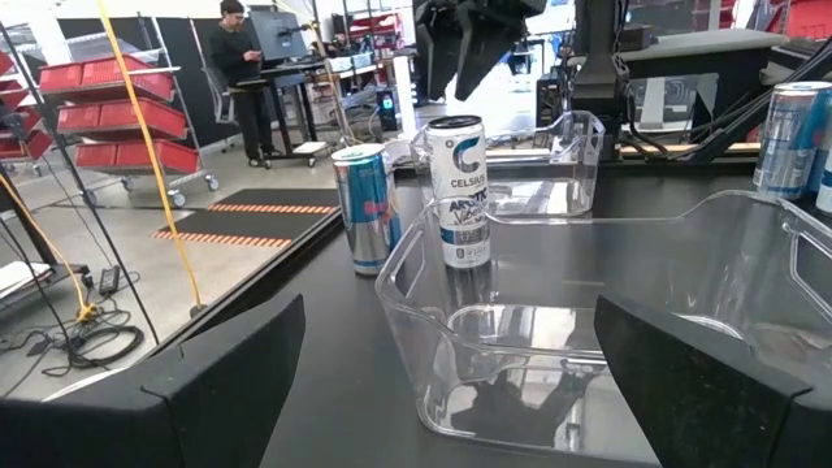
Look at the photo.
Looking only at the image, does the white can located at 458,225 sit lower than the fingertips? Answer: No.
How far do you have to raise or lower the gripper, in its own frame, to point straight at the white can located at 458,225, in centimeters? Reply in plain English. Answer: The TCP, moving up or down in gripper coordinates to center on the white can located at 458,225, needs to go 5.7 centimetres down.
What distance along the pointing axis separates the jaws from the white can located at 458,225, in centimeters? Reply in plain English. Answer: For the fingertips to be even with the white can located at 458,225, the arm must advance 24.6 centimetres.
